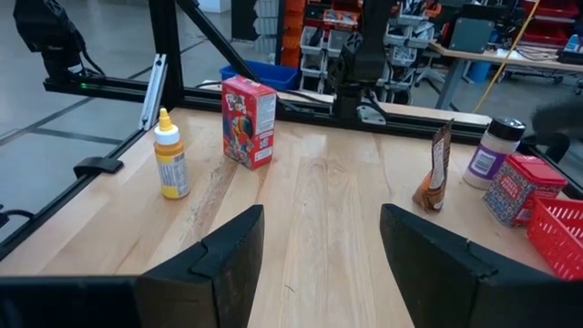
To push the orange-yellow squeeze bottle at (168,146) toward the gripper, which side of it should your hand go on, right or left, as seen from the camera? -> Left
Seen from behind a backlit sign showing this photo, does the orange-yellow squeeze bottle at (168,146) appear to the left or right of the brown pouch? -> Right
